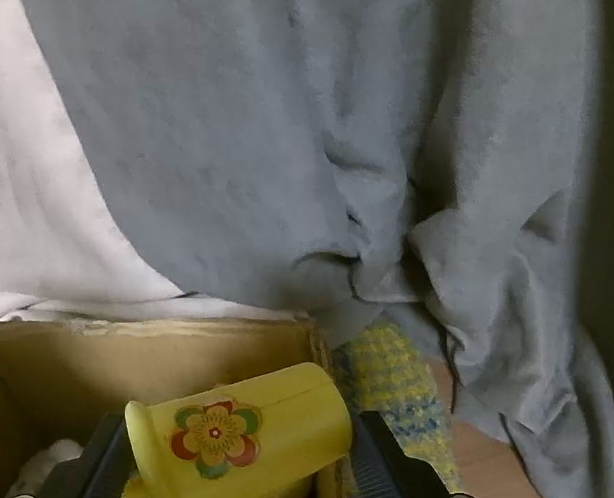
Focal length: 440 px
Quick check: how far is the spot at (449, 19) from the spot at (546, 322)? Report lengths in millimetres. Leave out the unit.
242
Which sits in front relative to the camera, the spot at (546, 322) or the spot at (512, 184)?
spot at (512, 184)
Say whether the spot at (463, 159) is located less than 400 millimeters from the camera that shot this.
yes
I'd like the distance from the camera to the spot at (449, 19). Report lengths in millimetres. Leave out the unit.
278
What's the distance to the spot at (169, 133) from the camera position? Report lengths in millimetres. Leave out the unit.
246
does the camera sit more than 700 millimeters from the spot at (427, 415)
no
Could you estimate how far the spot at (213, 237) is from the camera? Report lengths in millimetres. Leave out the unit.
308
